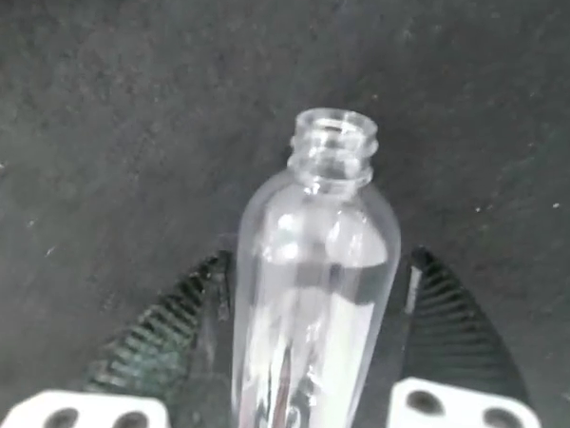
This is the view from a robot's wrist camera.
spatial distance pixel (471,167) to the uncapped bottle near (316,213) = 44 millimetres
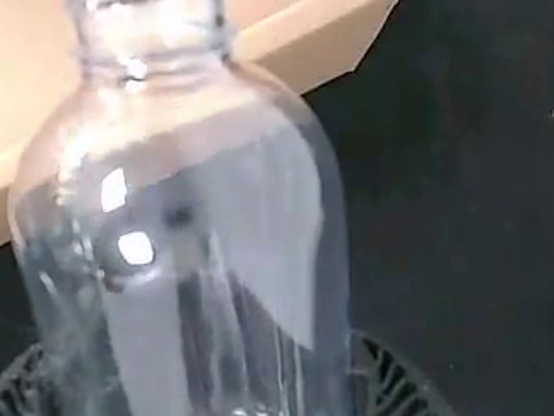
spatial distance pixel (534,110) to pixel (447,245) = 44 millimetres
